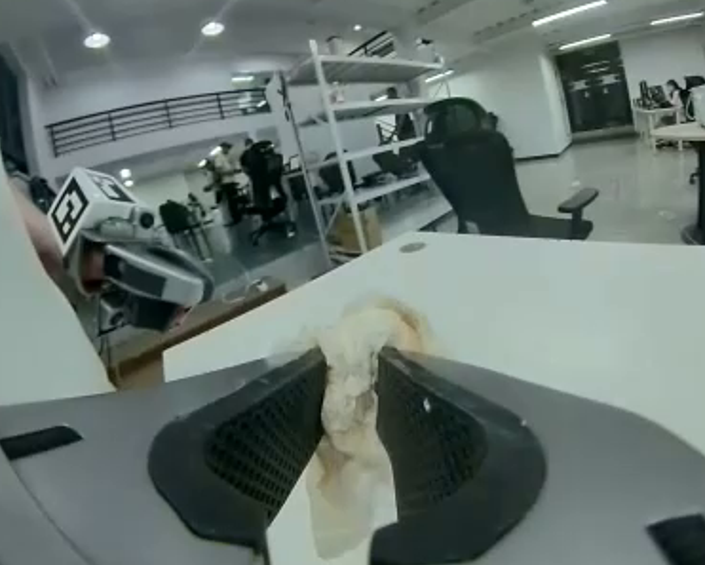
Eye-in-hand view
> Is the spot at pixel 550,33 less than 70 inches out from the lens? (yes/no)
No.
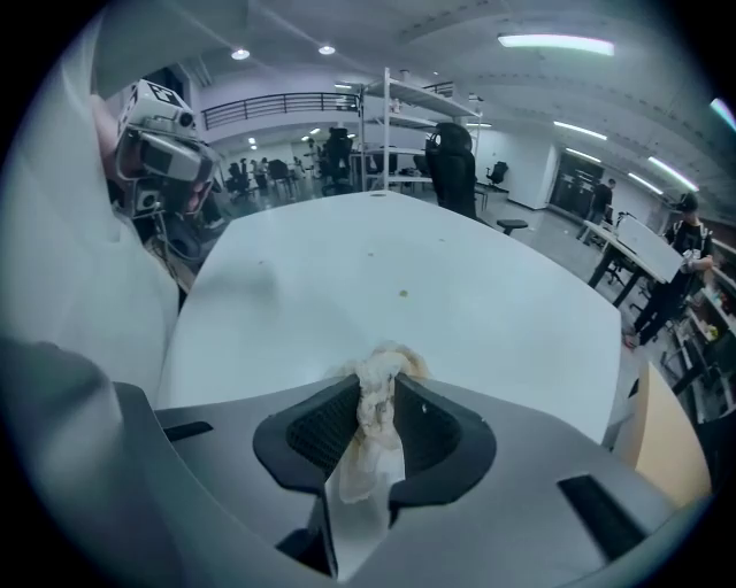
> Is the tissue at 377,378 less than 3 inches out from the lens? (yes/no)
No.
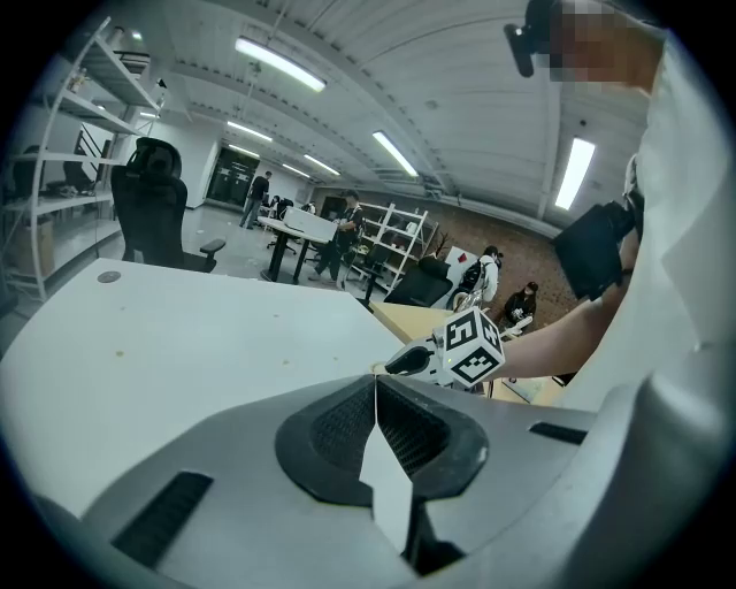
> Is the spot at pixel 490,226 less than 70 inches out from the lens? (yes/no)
No.
